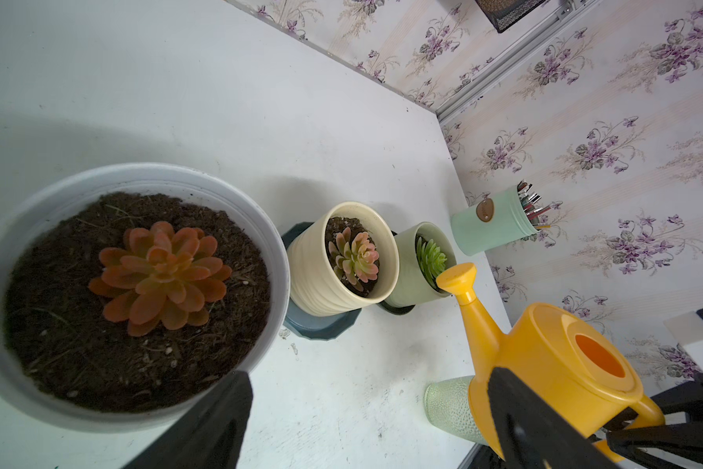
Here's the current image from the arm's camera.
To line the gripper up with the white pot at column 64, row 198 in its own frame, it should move 155 mm to the left and 42 mm up.
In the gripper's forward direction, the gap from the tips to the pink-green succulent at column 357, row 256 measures 178 mm.
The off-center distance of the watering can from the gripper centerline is 150 mm to the right.
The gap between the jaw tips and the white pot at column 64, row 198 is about 173 mm.
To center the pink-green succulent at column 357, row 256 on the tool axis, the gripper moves 16 mm to the left and 60 mm down.
